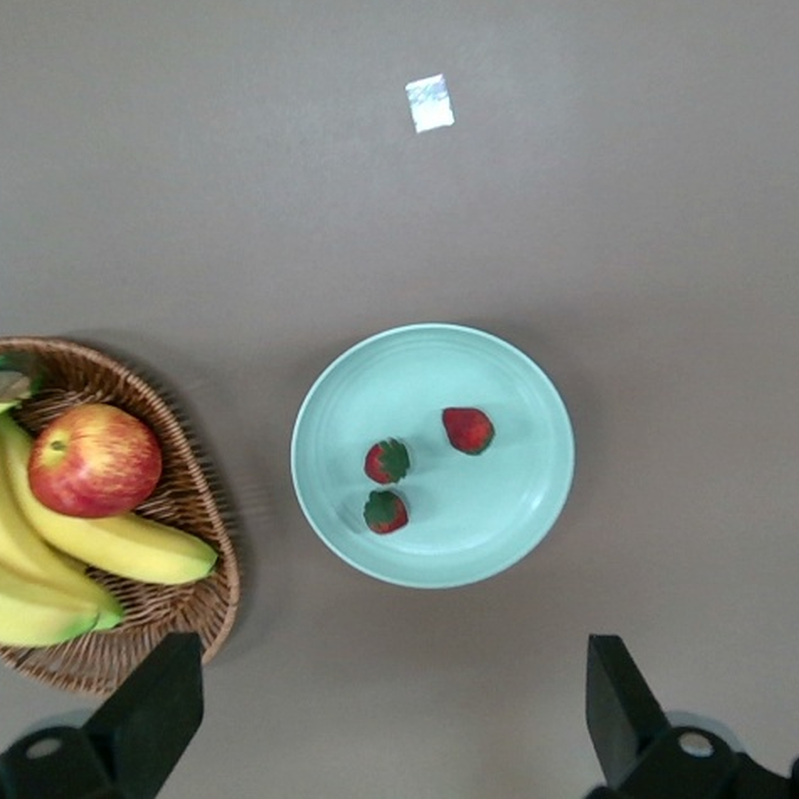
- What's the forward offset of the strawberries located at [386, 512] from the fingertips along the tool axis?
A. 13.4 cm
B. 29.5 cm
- B
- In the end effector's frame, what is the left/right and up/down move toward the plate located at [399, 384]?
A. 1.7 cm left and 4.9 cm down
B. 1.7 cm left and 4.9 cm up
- B
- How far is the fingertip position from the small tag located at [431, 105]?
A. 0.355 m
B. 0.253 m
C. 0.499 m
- A
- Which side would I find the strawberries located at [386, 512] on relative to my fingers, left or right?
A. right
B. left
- B
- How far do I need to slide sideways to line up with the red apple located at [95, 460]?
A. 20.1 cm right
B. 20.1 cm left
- B
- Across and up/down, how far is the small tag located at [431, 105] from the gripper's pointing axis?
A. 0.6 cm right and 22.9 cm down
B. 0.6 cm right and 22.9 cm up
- B
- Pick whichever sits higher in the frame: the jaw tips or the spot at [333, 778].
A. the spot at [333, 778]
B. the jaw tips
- B
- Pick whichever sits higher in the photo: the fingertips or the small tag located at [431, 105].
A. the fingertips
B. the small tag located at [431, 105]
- B
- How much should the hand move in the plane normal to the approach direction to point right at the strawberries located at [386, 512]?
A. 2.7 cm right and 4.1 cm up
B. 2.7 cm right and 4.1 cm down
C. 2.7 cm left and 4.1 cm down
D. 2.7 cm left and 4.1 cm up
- C
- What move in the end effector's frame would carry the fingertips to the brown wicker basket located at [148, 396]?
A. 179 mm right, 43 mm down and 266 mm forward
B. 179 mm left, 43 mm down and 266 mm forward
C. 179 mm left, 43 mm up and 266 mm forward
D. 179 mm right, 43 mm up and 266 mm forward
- C
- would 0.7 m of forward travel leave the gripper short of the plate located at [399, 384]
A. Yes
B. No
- B
